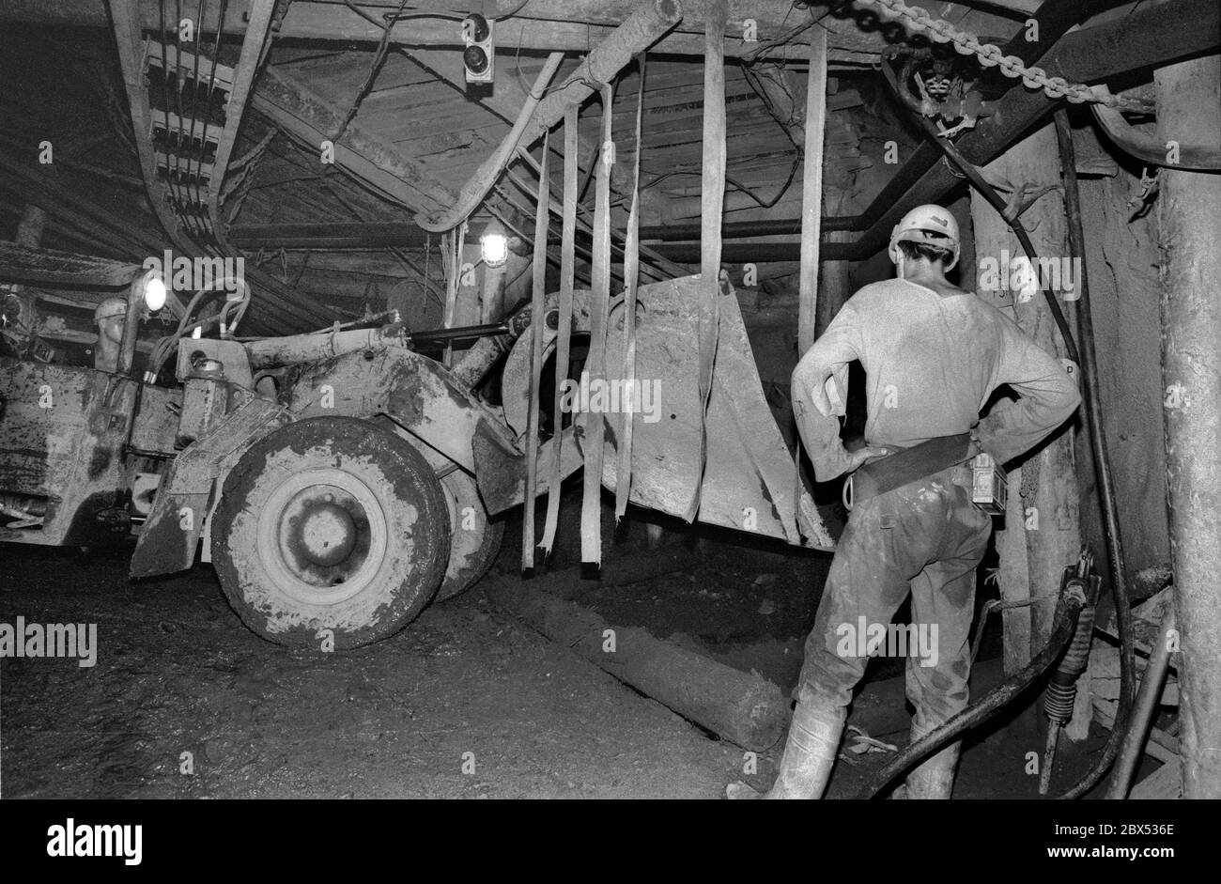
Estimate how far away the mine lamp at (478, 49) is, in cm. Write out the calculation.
Edges: (477, 13), (479, 86)
Real size ≈ 35.9 cm
Size in the image = √((479 − 477)² + (86 − 13)²) = 73 px
Focal length ≈ 730 px
Depth = focal length × real size ÷ size in the image = 730 × 35.9 ÷ 73 = 359.0 cm
